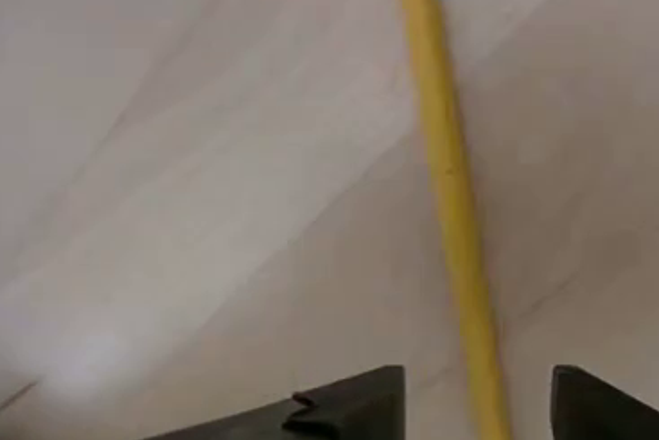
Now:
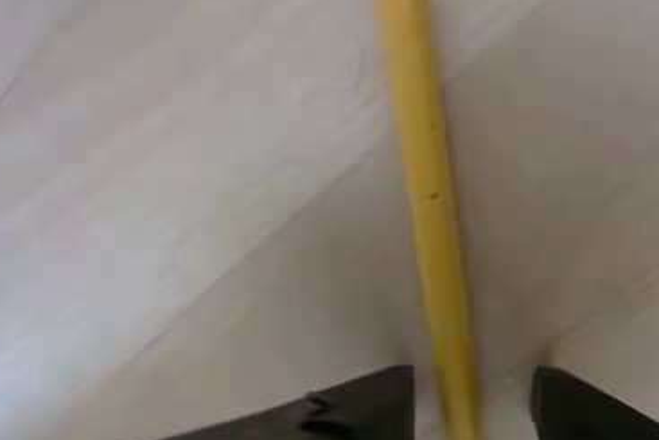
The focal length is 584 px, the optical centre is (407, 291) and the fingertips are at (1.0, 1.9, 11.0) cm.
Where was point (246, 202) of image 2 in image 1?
[308, 184]
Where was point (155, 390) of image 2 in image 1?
[234, 339]
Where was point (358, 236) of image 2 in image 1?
[392, 206]
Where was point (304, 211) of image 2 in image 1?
[352, 188]
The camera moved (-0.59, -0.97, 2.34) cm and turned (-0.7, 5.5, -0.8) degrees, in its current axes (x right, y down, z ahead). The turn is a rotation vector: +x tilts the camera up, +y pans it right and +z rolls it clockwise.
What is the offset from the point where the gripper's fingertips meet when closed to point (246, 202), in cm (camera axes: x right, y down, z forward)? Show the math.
In image 1: (308, 184)
Lens distortion: small
Without the rotation = (308, 184) rotated by (0.7, -5.5, 0.8) degrees = (250, 172)
Parallax in y = 172 − 202 = -30 px
Pixels from centre = 172 − 291 = -119 px
Depth = (focal length × move down − pixels from centre × move ahead) ÷ parallax = (584 × (-0.97) − (-119) × 2.34) ÷ (-30) = (-566.48 − (-278.46)) ÷ (-30) = -288.02 ÷ (-30) = 9.6 cm
Right of the camera = (x − centre x) × depth ÷ focal length = (246 − 407) × 9.6 ÷ 584 = -2.6 cm
Down from the camera = (y − centre y) × depth ÷ focal length = (202 − 291) × 9.6 ÷ 584 = -1.5 cm
From the fingertips = (right, down, depth) − fingertips = (-2.6, -1.5, 9.6) − (1.0, 1.9, 11.0) = (-3.6, -3.4, -1.4) cm
Between the fingers? no
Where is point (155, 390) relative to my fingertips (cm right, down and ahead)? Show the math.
In image 1: (234, 339)
Lens distortion: small
Without the rotation = (234, 339) rotated by (0.7, -5.5, 0.8) degrees = (171, 330)
Parallax in y = 330 − 390 = -60 px
Pixels from centre = 330 − 291 = 39 px
Depth = (focal length × move down − pixels from centre × move ahead) ÷ parallax = (584 × (-0.97) − 39 × 2.34) ÷ (-60) = (-566.48 − 91.26) ÷ (-60) = -657.74 ÷ (-60) = 11.0 cm
Right of the camera = (x − centre x) × depth ÷ focal length = (155 − 407) × 11.0 ÷ 584 = -4.7 cm
Down from the camera = (y − centre y) × depth ÷ focal length = (390 − 291) × 11.0 ÷ 584 = 1.9 cm
From the fingertips = (right, down, depth) − fingertips = (-4.7, 1.9, 11.0) − (1.0, 1.9, 11.0) = (-5.7, 0.0, 0.0) cm
Between the fingers? no
